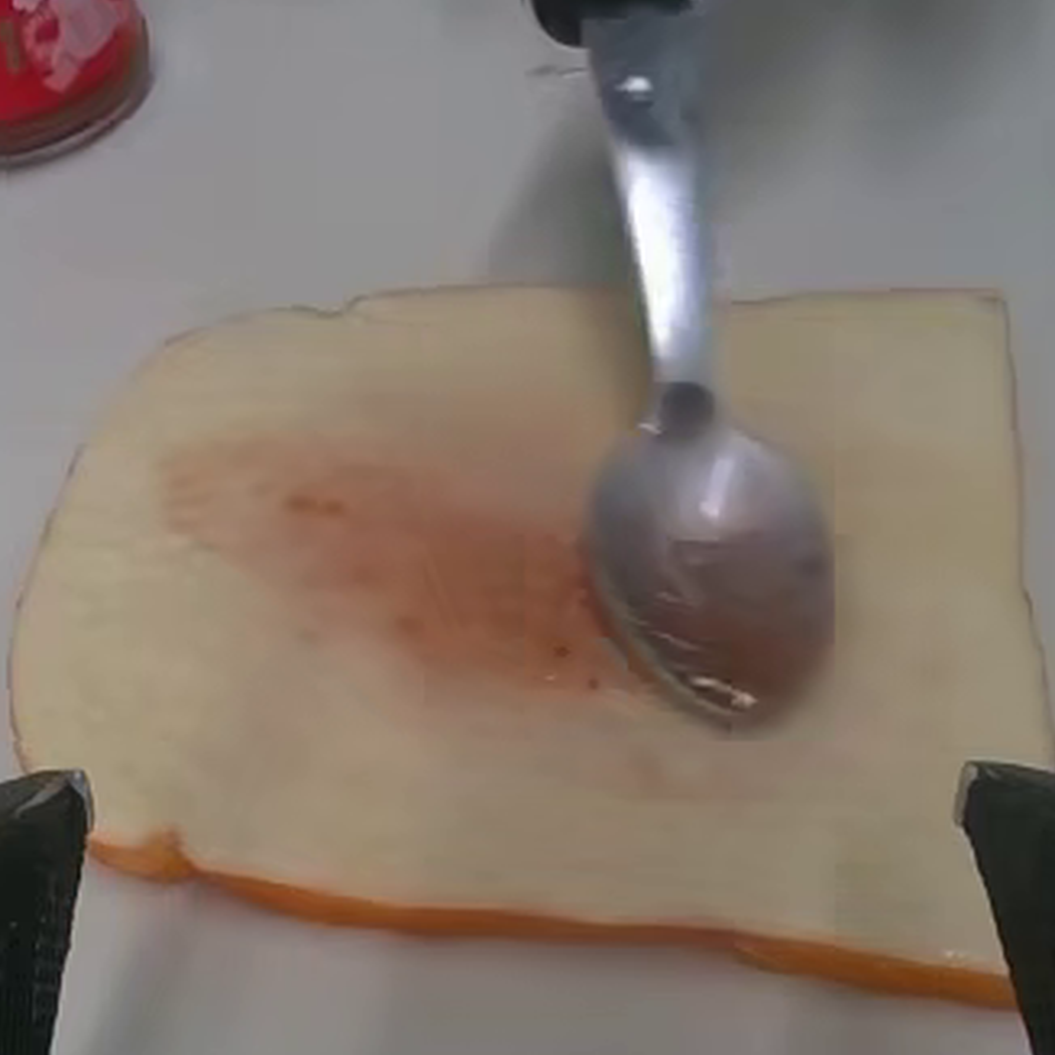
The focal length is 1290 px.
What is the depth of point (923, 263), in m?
0.21
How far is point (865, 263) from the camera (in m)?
0.22
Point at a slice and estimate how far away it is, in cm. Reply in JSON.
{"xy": [325, 665], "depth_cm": 17.1}
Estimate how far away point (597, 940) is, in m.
0.15
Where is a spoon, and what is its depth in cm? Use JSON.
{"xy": [703, 525], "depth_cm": 16.0}
